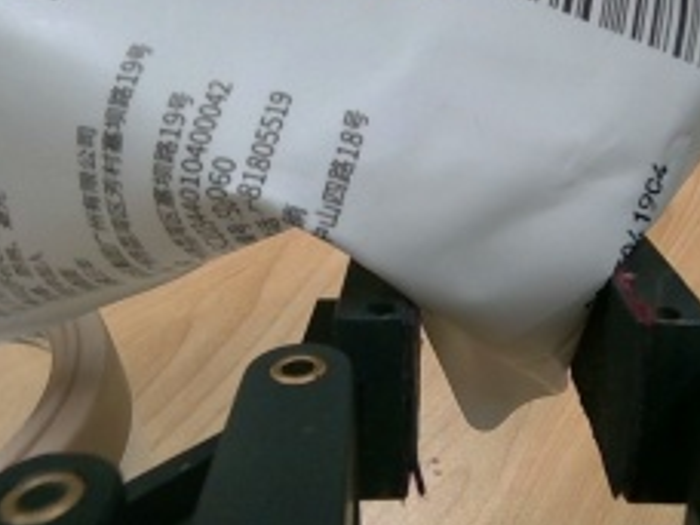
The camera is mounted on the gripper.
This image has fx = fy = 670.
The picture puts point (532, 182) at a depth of 71 mm.
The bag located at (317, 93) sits 70 mm from the camera.
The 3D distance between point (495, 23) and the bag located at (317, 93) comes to 21 mm.
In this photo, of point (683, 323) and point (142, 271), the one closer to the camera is point (683, 323).
